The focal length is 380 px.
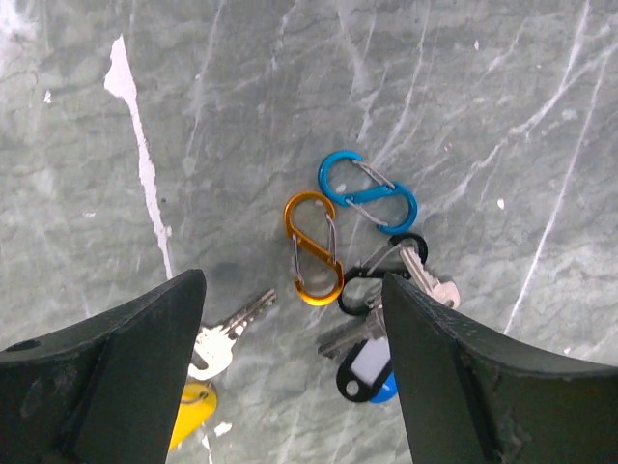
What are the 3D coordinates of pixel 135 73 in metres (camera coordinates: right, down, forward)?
(-0.065, -0.060, 0.141)

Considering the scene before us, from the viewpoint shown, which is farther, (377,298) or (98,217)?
(377,298)

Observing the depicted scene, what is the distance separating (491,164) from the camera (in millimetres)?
183

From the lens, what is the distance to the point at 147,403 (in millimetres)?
100

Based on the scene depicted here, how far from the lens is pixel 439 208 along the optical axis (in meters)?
0.182

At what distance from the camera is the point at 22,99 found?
13.5cm

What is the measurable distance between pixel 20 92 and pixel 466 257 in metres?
0.203

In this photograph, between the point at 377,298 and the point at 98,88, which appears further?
the point at 377,298

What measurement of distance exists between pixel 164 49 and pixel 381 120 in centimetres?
9.2

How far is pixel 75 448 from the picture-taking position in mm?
70

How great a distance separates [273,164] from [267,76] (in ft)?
0.115

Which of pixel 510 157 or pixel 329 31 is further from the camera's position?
pixel 510 157

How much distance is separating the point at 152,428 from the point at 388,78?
0.508 ft

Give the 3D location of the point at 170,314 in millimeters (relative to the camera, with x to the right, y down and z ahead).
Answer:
(-42, 25, 116)

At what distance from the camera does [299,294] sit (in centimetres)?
17.1

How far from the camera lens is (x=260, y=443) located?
0.192 meters

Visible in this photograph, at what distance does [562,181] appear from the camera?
194 millimetres

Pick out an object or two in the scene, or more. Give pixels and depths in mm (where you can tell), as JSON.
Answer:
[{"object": "yellow tag", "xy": [193, 406], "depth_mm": 175}, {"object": "orange carabiner keyring", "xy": [314, 248]}, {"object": "blue carabiner", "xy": [371, 192], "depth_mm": 167}, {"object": "silver key", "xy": [430, 280], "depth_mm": 183}, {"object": "blue tag", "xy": [386, 391], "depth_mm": 197}, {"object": "black tag", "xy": [362, 367], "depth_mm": 182}]
